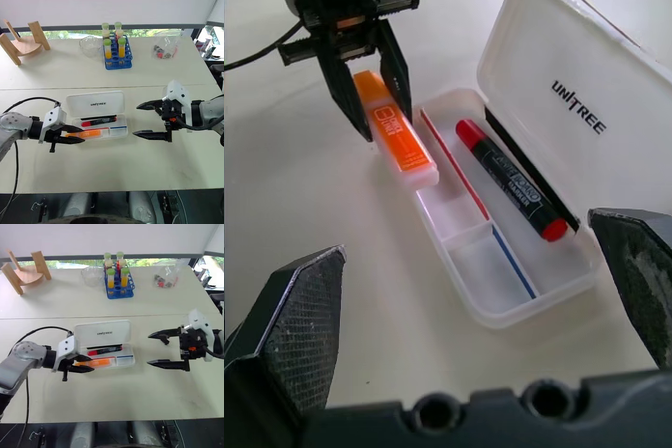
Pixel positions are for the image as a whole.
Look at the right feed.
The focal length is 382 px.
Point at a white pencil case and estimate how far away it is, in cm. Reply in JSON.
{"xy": [633, 125], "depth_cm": 21.0}
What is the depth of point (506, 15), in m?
0.283
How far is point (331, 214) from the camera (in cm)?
28.5
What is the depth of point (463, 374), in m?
0.213
